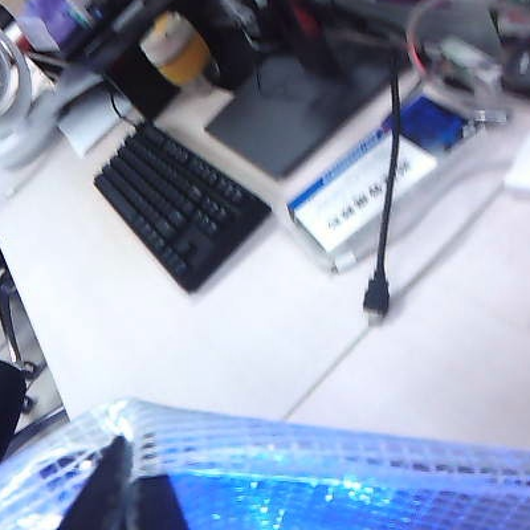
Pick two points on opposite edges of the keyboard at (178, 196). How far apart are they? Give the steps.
Physical span ≈ 13.3 cm
Edge pixels: (139, 236), (210, 165)
Span in pixels = √((210 − 139)² + (236 − 165)²) = 100 px
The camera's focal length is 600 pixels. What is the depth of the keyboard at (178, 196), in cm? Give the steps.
Depth = focal length × physical span ÷ span in pixels = 600 × 13.3 ÷ 100 = 79.8 cm
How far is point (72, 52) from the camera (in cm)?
110.5
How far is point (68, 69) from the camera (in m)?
1.254
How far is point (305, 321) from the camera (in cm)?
57.3
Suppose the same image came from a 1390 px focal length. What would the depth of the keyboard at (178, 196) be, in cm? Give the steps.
Depth = focal length × physical span ÷ span in pixels = 1390 × 13.3 ÷ 100 = 184.9 cm
